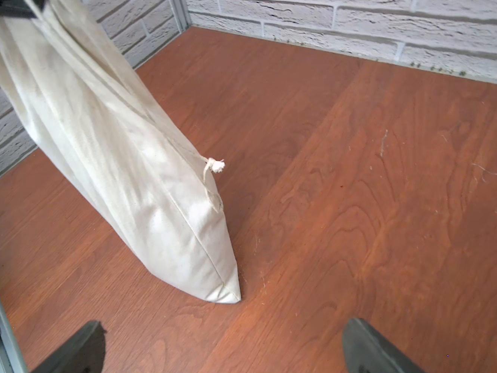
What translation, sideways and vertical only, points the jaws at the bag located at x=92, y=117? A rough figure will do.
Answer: 9 centimeters to the left, 5 centimeters up
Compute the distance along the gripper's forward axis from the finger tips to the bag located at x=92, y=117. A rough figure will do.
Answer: Approx. 10 centimeters
